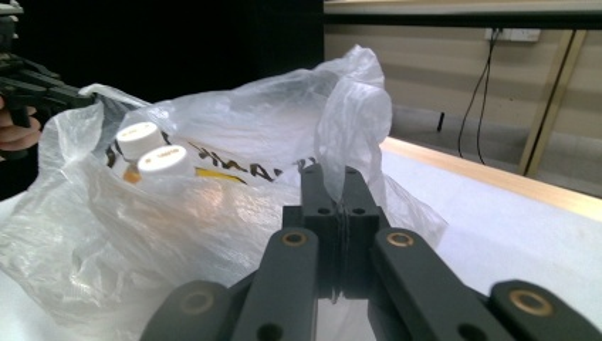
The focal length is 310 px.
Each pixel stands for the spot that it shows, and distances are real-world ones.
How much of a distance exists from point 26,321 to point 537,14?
1151mm

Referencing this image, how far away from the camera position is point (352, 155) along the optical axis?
13.1 centimetres

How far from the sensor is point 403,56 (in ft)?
4.85

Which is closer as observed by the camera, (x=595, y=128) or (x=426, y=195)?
(x=426, y=195)

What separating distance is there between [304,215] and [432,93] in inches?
62.12

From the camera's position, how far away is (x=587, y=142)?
49.85 inches

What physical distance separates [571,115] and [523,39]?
360 millimetres

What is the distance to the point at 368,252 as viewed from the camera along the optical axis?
81 millimetres

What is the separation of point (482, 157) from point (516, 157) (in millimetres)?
148

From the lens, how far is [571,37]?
107.3cm

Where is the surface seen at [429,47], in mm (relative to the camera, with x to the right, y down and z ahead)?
(580, -551, 1381)

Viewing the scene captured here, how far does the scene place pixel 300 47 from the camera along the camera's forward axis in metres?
1.43

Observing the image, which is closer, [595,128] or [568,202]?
[568,202]

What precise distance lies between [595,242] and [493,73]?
120.2 cm

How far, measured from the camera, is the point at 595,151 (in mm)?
1279

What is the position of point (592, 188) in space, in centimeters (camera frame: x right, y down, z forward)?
(123.5, 7.7, 129.7)

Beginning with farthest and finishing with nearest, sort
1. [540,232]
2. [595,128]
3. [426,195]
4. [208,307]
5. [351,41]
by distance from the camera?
1. [351,41]
2. [595,128]
3. [426,195]
4. [540,232]
5. [208,307]

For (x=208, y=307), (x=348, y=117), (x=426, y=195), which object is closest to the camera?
(x=208, y=307)

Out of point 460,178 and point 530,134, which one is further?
point 530,134

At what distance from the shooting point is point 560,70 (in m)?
1.14

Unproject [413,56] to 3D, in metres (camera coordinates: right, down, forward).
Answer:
(0.534, -0.537, 1.449)

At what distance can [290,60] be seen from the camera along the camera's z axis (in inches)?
58.20

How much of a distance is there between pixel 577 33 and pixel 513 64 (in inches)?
7.71
